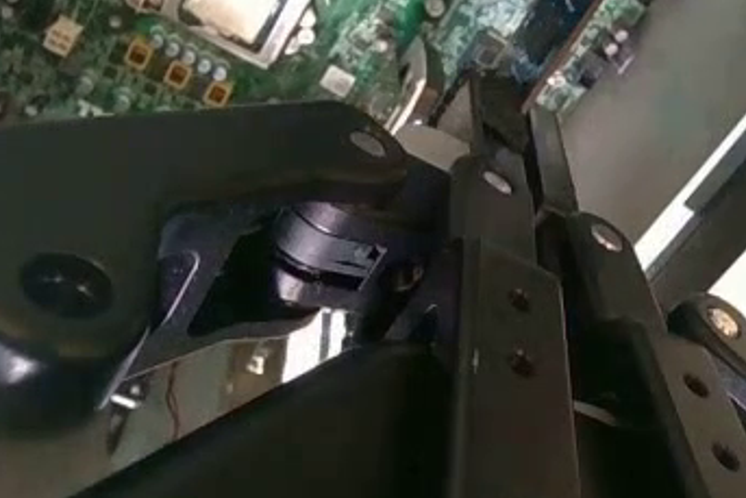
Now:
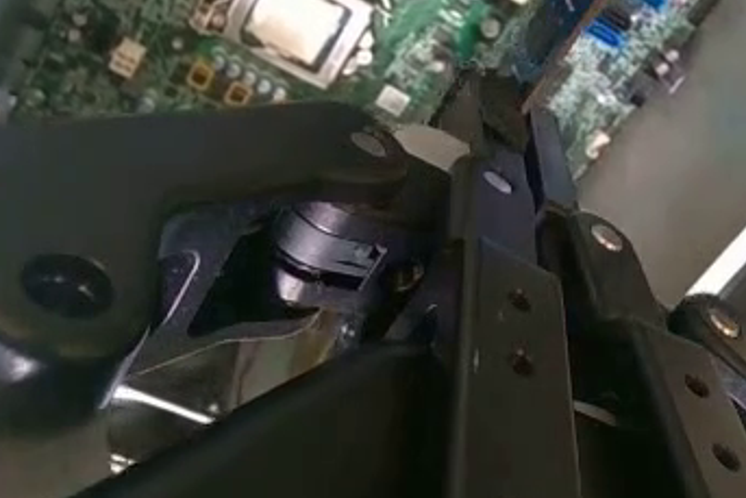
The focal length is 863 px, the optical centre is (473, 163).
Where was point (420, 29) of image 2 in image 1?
[364, 8]
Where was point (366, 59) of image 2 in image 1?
[308, 39]
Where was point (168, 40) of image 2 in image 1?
[105, 18]
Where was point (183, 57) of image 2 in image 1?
[121, 36]
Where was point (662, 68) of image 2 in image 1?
[611, 48]
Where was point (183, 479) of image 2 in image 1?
on the gripper
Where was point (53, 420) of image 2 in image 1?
on the gripper
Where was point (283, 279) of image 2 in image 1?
on the gripper
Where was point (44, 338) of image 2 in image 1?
on the gripper
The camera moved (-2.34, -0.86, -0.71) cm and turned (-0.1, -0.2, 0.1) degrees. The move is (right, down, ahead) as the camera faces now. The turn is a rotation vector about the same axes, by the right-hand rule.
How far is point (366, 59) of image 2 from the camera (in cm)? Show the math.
In image 1: (308, 39)
Lens distortion: small
Corrected for the turn = (308, 39) rotated by (0.1, 0.2, -0.1) degrees = (311, 38)
Shift in x = 311 - 366 = -55 px
Pixels from centre = 311 - 473 = -162 px
Depth = (focal length · move right - pixels from centre · move ahead) / shift = (863 · (-2.34) - (-162) · (-0.71)) / (-55) = (-2019.42 - 115.02) / (-55) = -2134.44 / (-55) = 38.8 cm
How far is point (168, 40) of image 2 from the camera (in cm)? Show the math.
In image 1: (105, 18)
Lens distortion: small
Corrected for the turn = (105, 18) rotated by (0.1, 0.2, -0.1) degrees = (108, 17)
Shift in x = 108 - 168 = -60 px
Pixels from centre = 108 - 473 = -365 px
Depth = (focal length · move right - pixels from centre · move ahead) / shift = (863 · (-2.34) - (-365) · (-0.71)) / (-60) = (-2019.42 - 259.15) / (-60) = -2278.57 / (-60) = 38.0 cm
